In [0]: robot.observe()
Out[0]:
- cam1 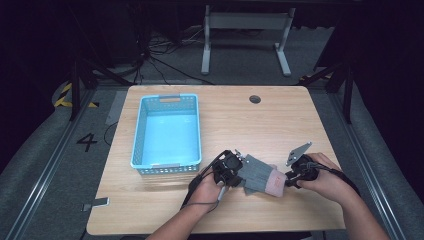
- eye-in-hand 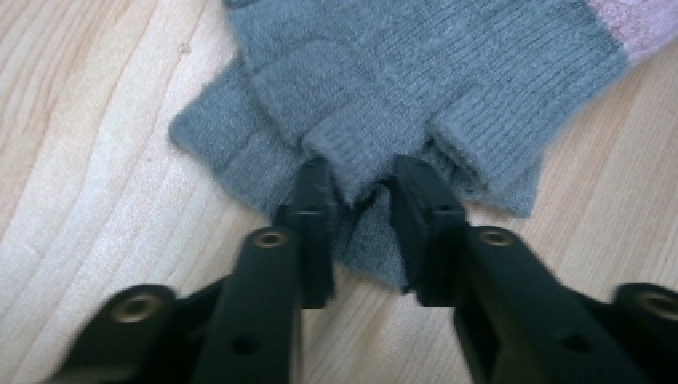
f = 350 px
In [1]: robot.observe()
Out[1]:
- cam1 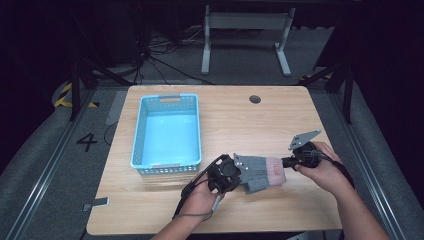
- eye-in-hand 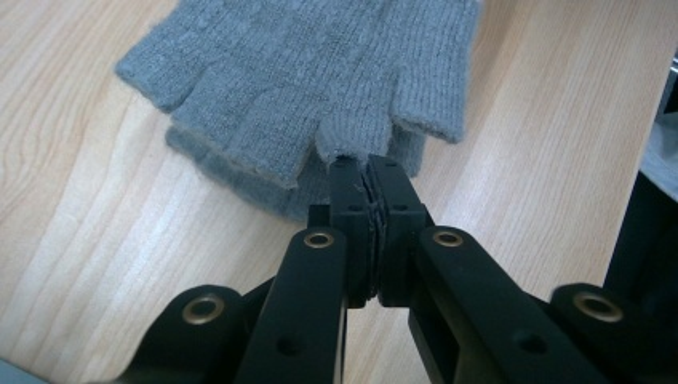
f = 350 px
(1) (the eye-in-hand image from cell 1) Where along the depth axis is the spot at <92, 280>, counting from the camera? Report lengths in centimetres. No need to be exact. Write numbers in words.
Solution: Fifteen centimetres.
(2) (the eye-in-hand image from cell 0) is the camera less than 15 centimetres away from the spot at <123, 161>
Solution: Yep.
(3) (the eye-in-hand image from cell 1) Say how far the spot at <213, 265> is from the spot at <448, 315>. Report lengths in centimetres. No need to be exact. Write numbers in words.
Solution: Twelve centimetres.
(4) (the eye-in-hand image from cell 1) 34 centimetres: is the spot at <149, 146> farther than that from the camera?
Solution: Nope.
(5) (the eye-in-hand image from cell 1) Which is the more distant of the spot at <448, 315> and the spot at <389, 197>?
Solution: The spot at <389, 197>.
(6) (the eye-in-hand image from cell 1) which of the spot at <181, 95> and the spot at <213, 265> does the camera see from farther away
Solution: The spot at <213, 265>.
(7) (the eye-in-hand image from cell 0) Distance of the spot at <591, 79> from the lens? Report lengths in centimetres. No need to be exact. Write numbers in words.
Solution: Eleven centimetres.
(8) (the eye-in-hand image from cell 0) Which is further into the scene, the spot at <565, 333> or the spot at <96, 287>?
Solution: The spot at <96, 287>.
